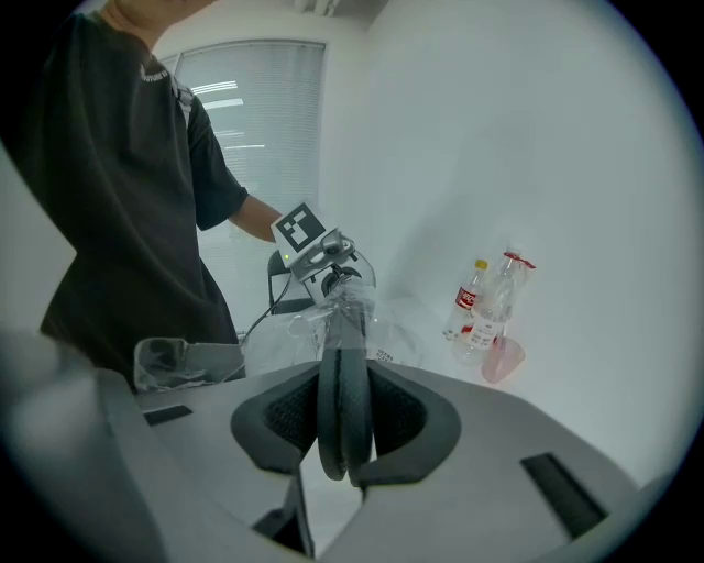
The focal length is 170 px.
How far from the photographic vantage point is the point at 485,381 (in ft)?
0.997

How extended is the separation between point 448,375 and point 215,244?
1.536 metres

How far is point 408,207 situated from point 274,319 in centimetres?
61.2

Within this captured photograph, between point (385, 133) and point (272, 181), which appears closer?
point (385, 133)

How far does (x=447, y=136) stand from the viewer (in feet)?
1.173

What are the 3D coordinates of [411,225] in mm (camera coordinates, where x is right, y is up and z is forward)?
(229, 197, 580)

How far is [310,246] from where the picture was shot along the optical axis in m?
0.216

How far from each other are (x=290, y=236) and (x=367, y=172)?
2.483ft

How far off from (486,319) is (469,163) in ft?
1.283

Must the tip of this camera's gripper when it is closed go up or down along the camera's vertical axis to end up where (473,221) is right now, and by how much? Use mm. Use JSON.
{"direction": "up", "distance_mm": 201}

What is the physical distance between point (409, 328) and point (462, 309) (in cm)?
16.9

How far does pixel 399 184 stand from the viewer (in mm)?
588

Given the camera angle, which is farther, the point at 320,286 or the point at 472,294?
the point at 472,294

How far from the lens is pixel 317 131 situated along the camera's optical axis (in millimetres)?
900

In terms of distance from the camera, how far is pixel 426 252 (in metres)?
0.537

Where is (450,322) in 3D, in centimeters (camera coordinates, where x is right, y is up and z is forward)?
(29.9, -13.0, 44.3)

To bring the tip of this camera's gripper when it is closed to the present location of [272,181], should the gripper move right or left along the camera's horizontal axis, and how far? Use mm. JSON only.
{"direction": "left", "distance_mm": 527}

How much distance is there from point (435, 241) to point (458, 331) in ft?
0.931

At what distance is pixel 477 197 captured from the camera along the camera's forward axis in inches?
13.08

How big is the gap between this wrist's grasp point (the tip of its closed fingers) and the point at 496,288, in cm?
40.5

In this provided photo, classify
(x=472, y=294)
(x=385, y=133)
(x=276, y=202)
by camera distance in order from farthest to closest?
(x=276, y=202) > (x=385, y=133) > (x=472, y=294)

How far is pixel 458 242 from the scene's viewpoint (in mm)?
415

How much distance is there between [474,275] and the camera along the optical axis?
36.6 cm

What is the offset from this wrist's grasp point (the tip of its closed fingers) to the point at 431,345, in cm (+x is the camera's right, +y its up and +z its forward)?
(23.7, -13.5, 31.6)

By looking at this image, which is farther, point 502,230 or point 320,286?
point 502,230

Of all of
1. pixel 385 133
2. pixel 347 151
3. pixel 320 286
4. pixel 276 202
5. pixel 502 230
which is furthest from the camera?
pixel 276 202

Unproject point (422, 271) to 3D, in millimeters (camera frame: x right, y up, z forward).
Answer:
(260, 29, 565)
